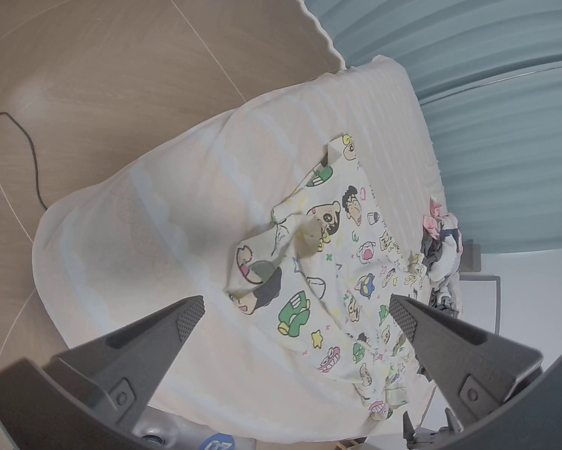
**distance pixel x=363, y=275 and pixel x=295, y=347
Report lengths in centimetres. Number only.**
16.2

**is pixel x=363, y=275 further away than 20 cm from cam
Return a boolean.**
True

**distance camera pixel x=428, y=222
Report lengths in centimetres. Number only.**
60.4

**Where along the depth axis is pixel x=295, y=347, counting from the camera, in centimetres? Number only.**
18.5

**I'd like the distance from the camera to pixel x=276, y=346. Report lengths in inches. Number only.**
7.2

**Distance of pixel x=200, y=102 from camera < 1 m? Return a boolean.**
True

